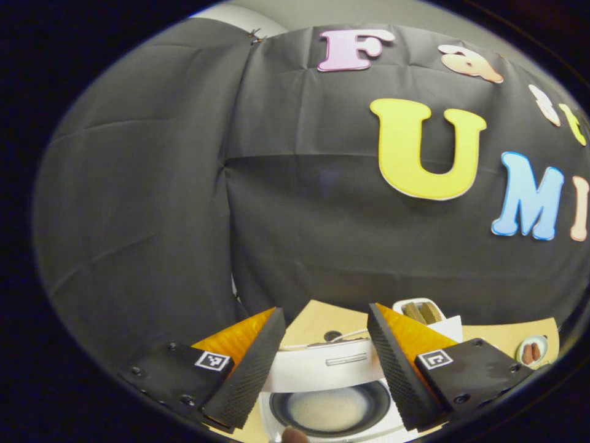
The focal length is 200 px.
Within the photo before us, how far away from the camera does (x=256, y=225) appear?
635 mm

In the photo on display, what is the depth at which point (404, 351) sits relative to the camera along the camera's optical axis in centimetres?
6.5

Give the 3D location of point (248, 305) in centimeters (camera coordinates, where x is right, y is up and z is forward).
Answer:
(-21.3, -40.7, 76.7)

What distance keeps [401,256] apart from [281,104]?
2.085 feet

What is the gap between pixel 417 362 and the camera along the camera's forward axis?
5.0 cm

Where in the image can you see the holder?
[425, 311]

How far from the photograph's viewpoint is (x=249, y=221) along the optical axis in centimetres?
64.2

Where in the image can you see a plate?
(530, 352)

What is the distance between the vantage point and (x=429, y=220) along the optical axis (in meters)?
0.416

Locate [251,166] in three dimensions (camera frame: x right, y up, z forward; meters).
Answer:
(-0.144, 0.200, 0.605)

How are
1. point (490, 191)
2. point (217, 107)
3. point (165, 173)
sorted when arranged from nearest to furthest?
1. point (490, 191)
2. point (165, 173)
3. point (217, 107)

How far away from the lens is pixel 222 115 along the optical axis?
60.0cm

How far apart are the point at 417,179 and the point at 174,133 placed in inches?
28.00

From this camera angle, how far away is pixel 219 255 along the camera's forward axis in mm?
677

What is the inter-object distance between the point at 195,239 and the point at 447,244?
29.78 inches

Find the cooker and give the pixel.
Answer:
(330, 412)

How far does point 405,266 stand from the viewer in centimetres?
46.6

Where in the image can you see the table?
[318,320]

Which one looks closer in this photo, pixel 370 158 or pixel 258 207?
pixel 370 158

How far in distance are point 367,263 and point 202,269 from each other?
54.3 cm

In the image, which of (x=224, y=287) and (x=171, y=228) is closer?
(x=171, y=228)
